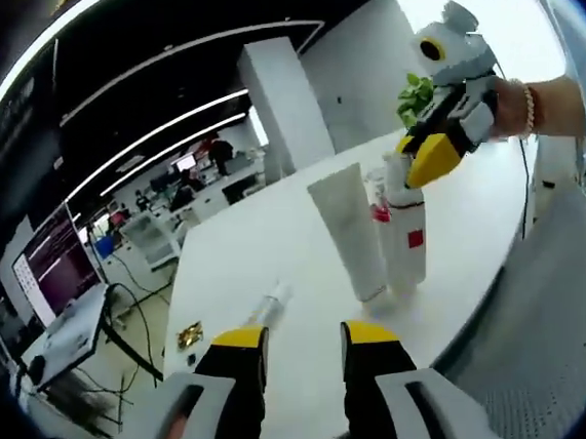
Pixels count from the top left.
1. Who is nearer to the camera, the spot at (432, 347) or the spot at (197, 228)?
A: the spot at (197, 228)
B: the spot at (432, 347)
B
2. Which of the spot at (300, 162) and the spot at (178, 149) is at the greater distance from the camera?
A: the spot at (300, 162)
B: the spot at (178, 149)
B
3. Need depth of the spot at (286, 154) from the camera.
A: 19.1 feet
B: 10.3 feet
B
